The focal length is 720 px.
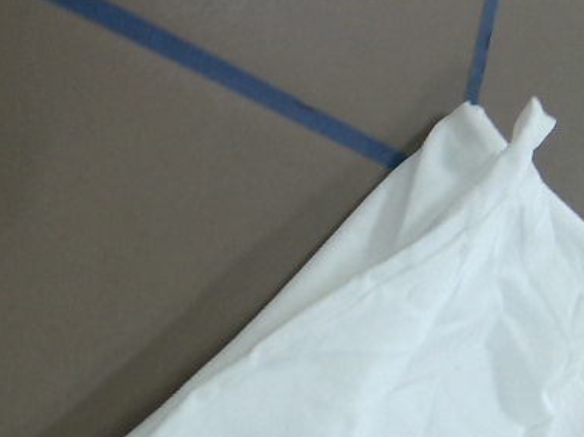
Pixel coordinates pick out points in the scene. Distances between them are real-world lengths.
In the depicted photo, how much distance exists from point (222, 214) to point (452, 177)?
11.4 cm

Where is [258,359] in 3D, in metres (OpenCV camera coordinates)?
(-0.013, 0.054, 0.272)

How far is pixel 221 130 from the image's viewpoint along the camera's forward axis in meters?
0.27

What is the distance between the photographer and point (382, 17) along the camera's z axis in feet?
1.06

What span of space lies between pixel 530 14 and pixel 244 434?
264 mm

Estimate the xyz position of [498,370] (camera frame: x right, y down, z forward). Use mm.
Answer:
(101, 74, 357)

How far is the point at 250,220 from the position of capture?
0.28 metres

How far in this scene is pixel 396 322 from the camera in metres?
0.31

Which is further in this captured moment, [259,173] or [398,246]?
[398,246]

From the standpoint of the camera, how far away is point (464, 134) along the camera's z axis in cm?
33.6

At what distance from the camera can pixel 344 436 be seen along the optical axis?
0.963 feet

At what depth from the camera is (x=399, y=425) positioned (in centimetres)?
32.0

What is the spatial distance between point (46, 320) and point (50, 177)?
4.8 centimetres

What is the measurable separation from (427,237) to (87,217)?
0.484 feet

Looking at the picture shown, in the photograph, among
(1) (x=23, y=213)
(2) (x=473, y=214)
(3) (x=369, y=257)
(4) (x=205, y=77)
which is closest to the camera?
(1) (x=23, y=213)

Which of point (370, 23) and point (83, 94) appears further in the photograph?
point (370, 23)

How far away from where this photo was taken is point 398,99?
1.081 ft

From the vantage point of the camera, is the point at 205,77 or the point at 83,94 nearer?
the point at 83,94

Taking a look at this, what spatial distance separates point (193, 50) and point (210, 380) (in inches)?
4.85

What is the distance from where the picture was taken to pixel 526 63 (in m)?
0.38

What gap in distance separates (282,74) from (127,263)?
0.10m

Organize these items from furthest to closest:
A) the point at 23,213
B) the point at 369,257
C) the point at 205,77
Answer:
the point at 369,257, the point at 205,77, the point at 23,213

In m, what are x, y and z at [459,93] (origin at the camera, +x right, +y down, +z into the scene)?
(0.081, -0.061, 0.353)
